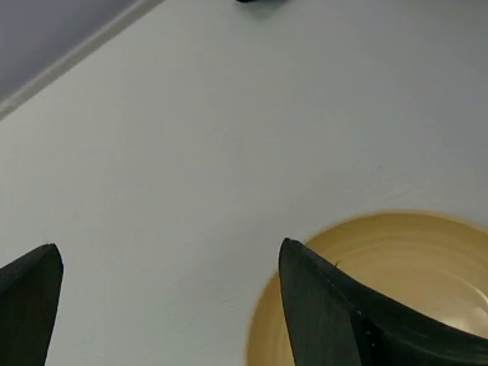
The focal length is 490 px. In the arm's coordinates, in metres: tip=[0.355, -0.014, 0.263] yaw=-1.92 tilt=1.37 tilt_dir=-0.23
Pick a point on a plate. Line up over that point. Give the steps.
Plate: at (437, 263)
Going straight down, the gripper lands at: (347, 354)
Gap right in the image ≈ 0.066 m
Gap up in the image ≈ 0.049 m
Image right, in the arm's axes = (cos(yaw), sin(yaw)) = (cos(-1.92), sin(-1.92)) = (-0.342, -0.940)
Image up, in the arm's axes = (-sin(yaw), cos(yaw)) = (0.940, -0.342)
Move = gap right * image right + gap up * image up = 0.066 * (-0.342, -0.940) + 0.049 * (0.940, -0.342) = (0.023, -0.079) m
Goal = tip + move = (0.355, -0.014) + (0.023, -0.079) = (0.378, -0.093) m
Distance to move = sqrt(0.023^2 + (-0.079)^2) = 0.082 m
Lined up already (within 0.02 m)? 0.082 >= 0.02, so no
